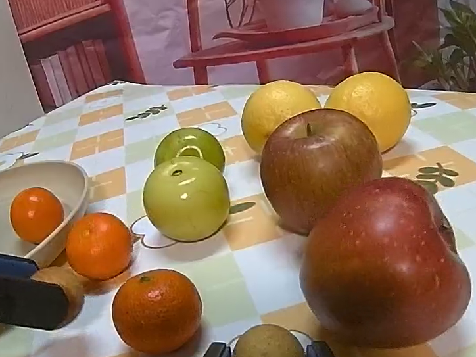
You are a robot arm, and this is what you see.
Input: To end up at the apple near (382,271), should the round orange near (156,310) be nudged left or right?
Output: right
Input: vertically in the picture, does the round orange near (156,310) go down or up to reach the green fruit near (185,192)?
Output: up
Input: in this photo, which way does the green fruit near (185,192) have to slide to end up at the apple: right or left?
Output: right
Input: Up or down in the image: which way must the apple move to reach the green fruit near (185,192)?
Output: up
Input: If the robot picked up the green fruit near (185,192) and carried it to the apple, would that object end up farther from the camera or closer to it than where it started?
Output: closer
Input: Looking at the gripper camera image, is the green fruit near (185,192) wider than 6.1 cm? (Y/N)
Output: N
